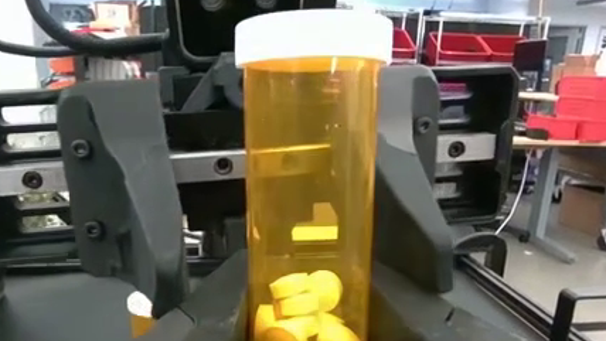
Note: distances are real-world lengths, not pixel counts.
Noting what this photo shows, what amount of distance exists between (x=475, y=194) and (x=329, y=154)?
0.12 metres

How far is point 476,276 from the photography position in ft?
2.22

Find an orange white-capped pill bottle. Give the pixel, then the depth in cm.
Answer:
(310,200), 7.8 cm

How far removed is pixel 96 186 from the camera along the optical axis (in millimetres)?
124

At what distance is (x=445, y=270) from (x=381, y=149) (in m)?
0.04

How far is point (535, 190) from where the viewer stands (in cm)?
319.0

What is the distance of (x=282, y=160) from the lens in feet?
0.26

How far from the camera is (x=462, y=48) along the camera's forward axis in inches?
185.02

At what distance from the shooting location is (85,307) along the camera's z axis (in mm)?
525

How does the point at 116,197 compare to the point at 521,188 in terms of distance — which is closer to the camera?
the point at 116,197

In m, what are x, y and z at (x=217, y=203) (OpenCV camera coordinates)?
(-0.030, 0.011, 0.154)

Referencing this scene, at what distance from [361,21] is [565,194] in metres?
4.02

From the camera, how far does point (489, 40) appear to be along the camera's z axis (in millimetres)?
4711

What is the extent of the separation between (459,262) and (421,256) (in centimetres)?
67.6

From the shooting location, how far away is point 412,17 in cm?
478.8

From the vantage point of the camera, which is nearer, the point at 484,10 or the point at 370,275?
the point at 370,275

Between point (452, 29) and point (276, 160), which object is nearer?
point (276, 160)

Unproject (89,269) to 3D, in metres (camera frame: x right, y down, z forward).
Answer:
(-0.064, 0.030, 0.131)
